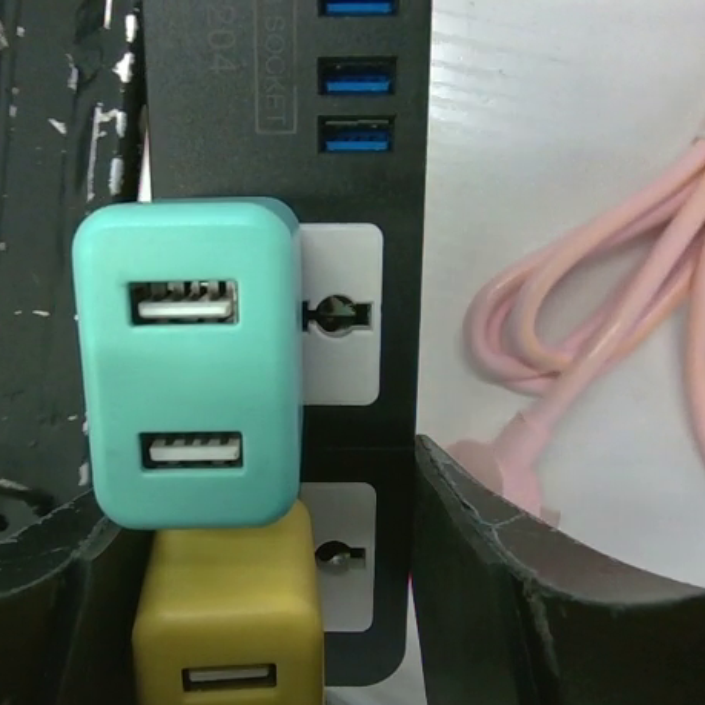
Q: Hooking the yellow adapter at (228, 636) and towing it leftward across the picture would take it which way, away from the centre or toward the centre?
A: away from the centre
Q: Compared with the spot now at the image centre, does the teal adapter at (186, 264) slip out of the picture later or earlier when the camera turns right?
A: earlier
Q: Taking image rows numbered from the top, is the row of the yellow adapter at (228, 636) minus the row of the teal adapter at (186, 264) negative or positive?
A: positive
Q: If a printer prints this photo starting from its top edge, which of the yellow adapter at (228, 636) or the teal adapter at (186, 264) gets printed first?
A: the teal adapter
